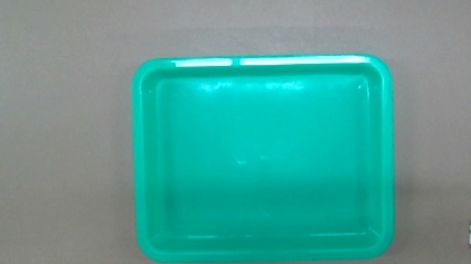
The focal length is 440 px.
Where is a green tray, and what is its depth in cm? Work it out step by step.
Pixel: (265, 153)
Endpoints: (135, 161), (392, 156)
Apparent span = √((392 - 135)² + (161 - 156)²) = 257 px
True span ≈ 32.9 cm
Distance = focal length · true span / apparent span = 440 · 32.9 / 257 = 56.3 cm
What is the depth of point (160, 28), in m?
0.578
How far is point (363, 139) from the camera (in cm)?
58.1
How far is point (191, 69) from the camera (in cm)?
55.8
